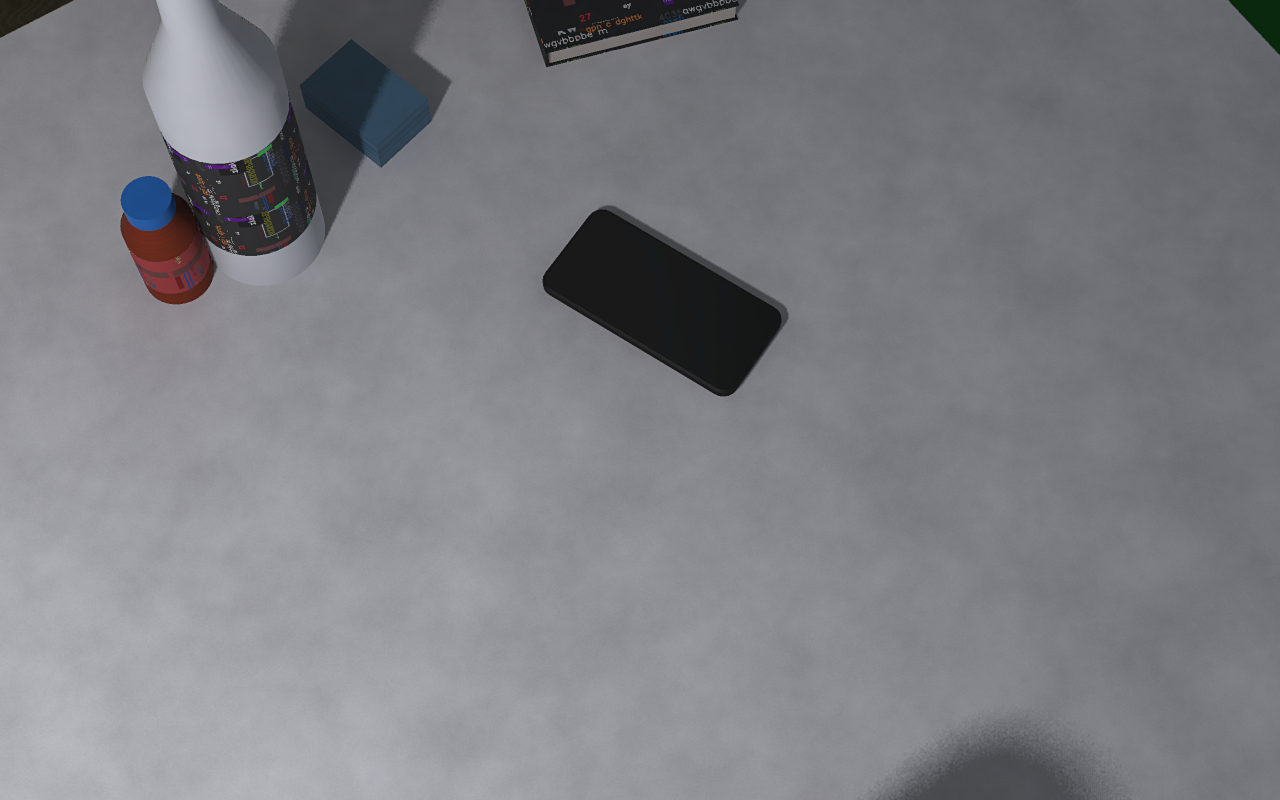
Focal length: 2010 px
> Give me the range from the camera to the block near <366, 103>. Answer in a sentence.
The depth of the block near <366, 103> is 1.30 m.
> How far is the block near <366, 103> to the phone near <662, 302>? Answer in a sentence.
A straight line from the block near <366, 103> to the phone near <662, 302> would be 0.23 m long.
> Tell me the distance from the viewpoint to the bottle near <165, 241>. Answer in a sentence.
The depth of the bottle near <165, 241> is 1.20 m.
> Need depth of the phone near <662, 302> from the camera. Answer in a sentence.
The camera sees the phone near <662, 302> at a depth of 1.26 m.
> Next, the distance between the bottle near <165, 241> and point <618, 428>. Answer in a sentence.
A string stretched from the bottle near <165, 241> to point <618, 428> would measure 0.29 m.
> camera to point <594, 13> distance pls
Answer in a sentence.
The z-distance from the camera to point <594, 13> is 1.34 m.
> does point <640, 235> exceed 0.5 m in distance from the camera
yes
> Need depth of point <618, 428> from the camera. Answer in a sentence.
Judging by eye, point <618, 428> is 1.23 m from the camera.
